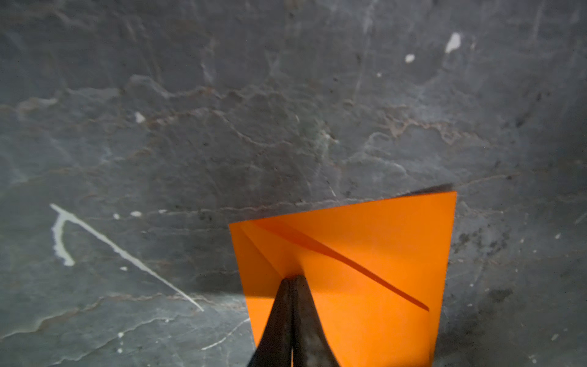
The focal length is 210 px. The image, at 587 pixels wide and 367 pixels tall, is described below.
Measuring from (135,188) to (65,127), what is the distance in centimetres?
2.7

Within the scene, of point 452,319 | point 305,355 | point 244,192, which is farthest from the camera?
point 452,319

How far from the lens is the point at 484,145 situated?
0.085 meters

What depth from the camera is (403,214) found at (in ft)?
0.295

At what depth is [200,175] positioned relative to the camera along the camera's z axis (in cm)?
7.7

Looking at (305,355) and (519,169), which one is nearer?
(305,355)

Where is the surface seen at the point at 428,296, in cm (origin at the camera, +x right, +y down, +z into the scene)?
(7.0, 5.9, 10.5)

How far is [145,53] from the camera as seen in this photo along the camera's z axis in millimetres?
65

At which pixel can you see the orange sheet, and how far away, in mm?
(366,254), 94 mm

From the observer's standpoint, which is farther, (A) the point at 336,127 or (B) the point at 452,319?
(B) the point at 452,319

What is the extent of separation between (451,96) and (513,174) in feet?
0.159

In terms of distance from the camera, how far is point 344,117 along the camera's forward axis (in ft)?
0.250

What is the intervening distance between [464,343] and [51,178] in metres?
0.213

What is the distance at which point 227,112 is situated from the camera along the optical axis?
0.072 m

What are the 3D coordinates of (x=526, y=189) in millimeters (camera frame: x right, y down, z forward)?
(107, 7, 94)

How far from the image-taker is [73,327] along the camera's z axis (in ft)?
0.297

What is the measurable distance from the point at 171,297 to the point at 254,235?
1.84 inches

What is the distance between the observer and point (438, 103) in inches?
3.08
